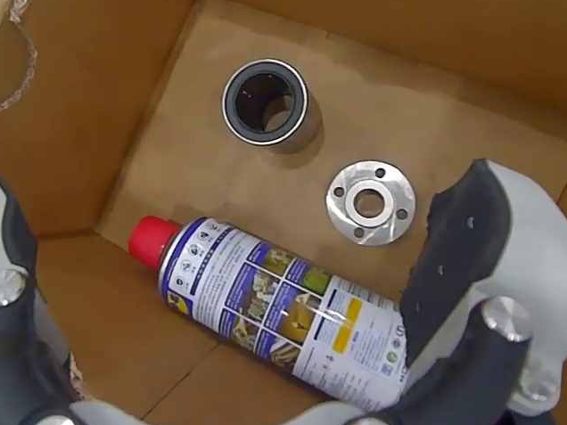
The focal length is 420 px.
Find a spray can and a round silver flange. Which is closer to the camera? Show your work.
Spray can: at (273, 306), depth ≈ 23.9 cm
Round silver flange: at (372, 203), depth ≈ 28.5 cm
Comparison: 23.9 < 28.5
Closer: spray can
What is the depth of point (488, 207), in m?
0.09
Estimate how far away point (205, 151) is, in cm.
32.9
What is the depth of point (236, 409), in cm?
21.0
